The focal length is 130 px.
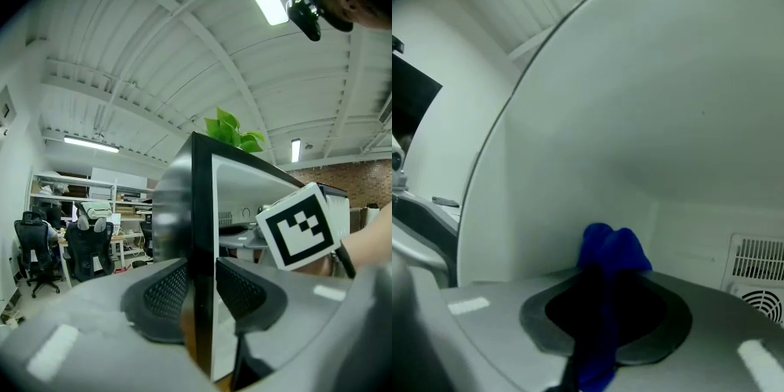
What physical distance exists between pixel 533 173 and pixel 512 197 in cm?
1.9

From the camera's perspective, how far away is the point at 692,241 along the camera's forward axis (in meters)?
0.13

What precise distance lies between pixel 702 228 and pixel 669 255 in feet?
0.19

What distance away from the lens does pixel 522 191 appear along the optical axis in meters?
0.08

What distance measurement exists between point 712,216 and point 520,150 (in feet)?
0.69

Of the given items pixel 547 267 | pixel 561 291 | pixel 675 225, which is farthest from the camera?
pixel 675 225

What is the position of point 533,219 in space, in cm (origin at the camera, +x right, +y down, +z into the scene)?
(-3.4, 1.5, 8.1)

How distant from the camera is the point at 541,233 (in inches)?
3.30

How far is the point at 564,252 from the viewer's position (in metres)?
0.09

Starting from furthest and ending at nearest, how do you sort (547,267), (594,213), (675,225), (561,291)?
(675,225) > (594,213) > (547,267) > (561,291)

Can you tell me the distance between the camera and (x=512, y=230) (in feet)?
0.24

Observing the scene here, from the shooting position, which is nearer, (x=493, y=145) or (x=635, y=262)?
(x=493, y=145)

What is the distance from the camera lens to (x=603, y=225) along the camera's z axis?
0.12 m

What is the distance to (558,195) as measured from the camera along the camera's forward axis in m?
0.09

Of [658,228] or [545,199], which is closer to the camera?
[545,199]

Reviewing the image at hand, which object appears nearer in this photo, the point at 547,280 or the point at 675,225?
the point at 547,280

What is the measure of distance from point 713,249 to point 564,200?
7.19 inches

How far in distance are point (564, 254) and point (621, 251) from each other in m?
0.04

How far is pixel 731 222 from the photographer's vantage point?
101mm

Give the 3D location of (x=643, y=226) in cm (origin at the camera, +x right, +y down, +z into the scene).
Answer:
(7.6, 4.3, 16.9)

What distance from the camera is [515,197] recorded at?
0.240ft

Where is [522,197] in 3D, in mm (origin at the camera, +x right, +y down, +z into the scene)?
(-39, 1, 76)

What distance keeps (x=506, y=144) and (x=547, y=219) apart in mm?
52
